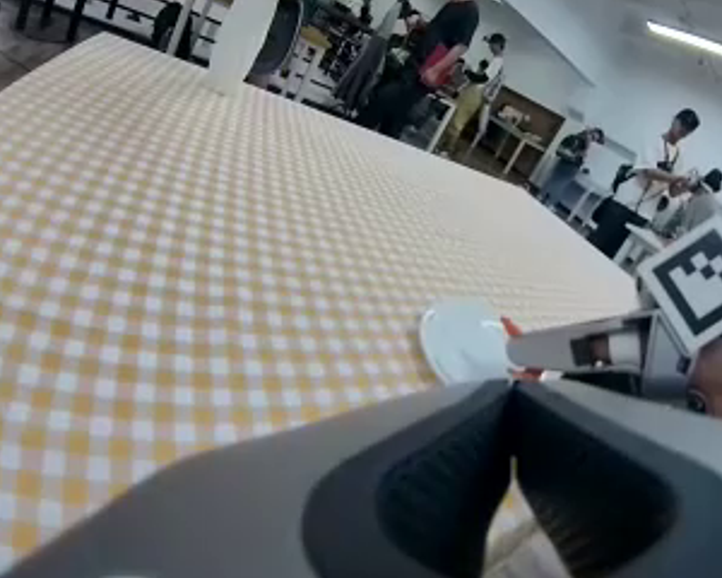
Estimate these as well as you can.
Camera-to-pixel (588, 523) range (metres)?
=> 0.07 meters.
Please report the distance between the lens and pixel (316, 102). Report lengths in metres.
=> 3.44 meters.
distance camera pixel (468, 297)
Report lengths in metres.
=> 0.40 meters.
